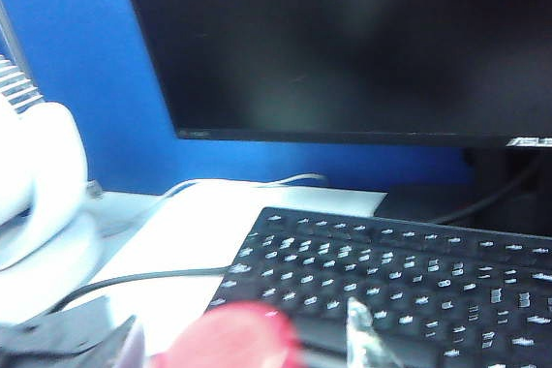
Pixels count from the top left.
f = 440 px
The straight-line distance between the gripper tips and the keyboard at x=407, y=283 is 11.7 in.
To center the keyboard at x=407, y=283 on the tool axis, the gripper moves 4.1 in to the right and 8.0 in down.
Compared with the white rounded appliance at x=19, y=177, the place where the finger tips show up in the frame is lower.
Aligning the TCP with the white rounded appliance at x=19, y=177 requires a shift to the left.
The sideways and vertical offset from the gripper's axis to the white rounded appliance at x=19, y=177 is 10.7 in to the left and 7.3 in down.
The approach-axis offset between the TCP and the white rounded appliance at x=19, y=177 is 11.9 in.
